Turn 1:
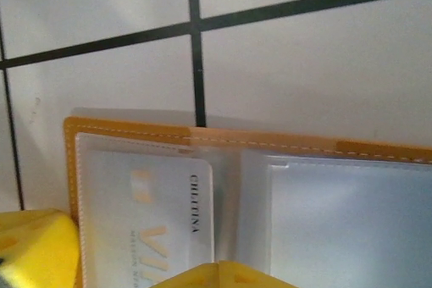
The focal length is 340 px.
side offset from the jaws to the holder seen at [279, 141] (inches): 0.7 right
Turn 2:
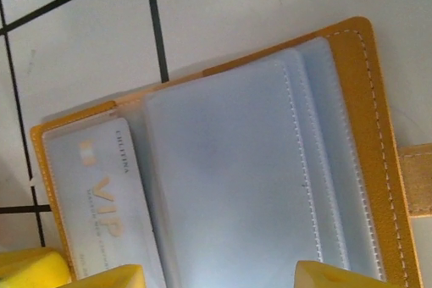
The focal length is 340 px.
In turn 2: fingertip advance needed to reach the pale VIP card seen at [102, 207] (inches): 2.2
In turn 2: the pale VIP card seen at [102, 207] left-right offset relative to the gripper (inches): 2.0 left
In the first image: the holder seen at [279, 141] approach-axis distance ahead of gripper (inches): 0.8
